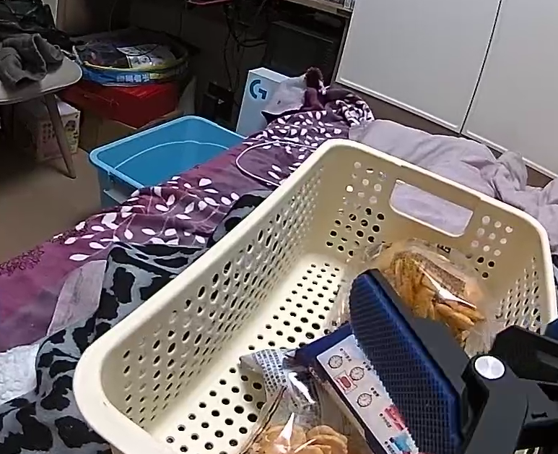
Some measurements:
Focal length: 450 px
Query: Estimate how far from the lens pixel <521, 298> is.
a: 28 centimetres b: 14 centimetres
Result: a
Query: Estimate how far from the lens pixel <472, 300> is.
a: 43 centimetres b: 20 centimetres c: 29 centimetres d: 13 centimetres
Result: c
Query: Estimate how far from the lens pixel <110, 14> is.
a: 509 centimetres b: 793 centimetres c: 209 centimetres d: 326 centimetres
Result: c
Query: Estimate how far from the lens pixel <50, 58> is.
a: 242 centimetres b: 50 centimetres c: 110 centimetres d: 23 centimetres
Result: c
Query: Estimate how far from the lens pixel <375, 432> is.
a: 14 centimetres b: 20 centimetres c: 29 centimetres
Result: b
